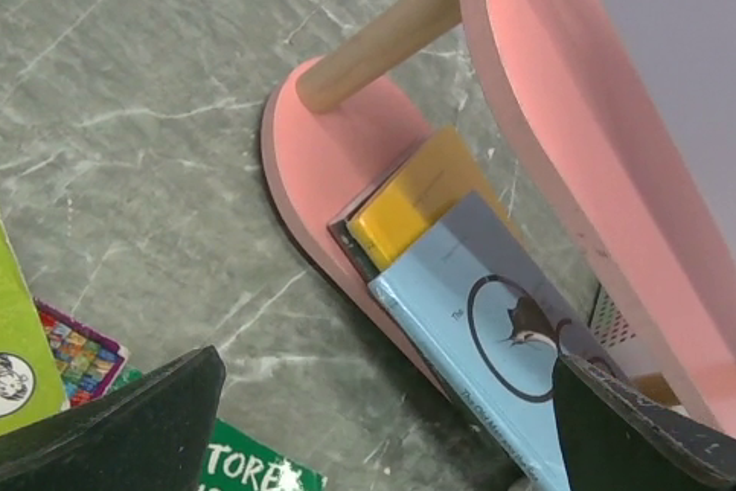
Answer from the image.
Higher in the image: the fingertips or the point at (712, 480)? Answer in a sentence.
In the image, the fingertips appear higher than the point at (712, 480).
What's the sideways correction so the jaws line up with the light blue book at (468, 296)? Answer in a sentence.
I need to move sideways to line up with the light blue book at (468, 296), and the move is 43 millimetres right.
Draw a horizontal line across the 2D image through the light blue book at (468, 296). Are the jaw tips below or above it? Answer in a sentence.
The jaw tips appear below the light blue book at (468, 296) in the 2D image.
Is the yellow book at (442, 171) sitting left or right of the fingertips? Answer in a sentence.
For alignment with the yellow book at (442, 171), the direction of travel is right.
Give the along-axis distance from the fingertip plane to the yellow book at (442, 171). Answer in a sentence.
The along-axis distance from the fingertips to the yellow book at (442, 171) works out to 271 millimetres.
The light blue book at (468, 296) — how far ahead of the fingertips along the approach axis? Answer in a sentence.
Along where the gripper points, the separation between its tips and the light blue book at (468, 296) is 167 millimetres.
